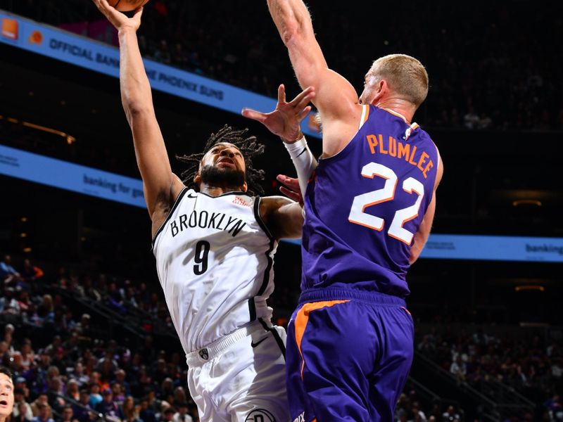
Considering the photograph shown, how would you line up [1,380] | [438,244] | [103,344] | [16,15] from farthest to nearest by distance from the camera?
[438,244] > [16,15] > [103,344] > [1,380]

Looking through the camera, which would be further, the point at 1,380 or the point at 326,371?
the point at 1,380

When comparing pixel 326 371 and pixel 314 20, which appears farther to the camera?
pixel 314 20

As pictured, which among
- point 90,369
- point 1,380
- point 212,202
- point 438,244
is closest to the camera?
point 212,202

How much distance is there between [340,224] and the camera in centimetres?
321

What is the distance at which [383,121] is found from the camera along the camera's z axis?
3342 mm

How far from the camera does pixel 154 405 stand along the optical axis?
13156 millimetres

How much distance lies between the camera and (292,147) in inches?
131

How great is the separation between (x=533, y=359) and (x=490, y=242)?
6465 millimetres

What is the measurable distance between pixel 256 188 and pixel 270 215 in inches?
35.3

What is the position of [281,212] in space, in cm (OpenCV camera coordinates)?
(0, 1, 389)

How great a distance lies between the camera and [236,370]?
357 cm

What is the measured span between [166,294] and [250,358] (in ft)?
1.76

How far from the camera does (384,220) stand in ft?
10.6

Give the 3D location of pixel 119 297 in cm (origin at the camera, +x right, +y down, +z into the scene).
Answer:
(-380, 204, 1936)

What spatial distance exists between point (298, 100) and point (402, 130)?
0.48m

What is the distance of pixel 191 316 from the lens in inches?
146

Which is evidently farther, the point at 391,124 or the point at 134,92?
the point at 134,92

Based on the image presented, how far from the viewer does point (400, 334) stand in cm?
318

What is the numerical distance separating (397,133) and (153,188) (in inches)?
50.6

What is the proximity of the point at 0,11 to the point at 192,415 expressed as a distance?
11.8 m

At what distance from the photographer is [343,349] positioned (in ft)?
9.98

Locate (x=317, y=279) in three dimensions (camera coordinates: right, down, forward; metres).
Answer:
(0.14, 0.27, 3.21)
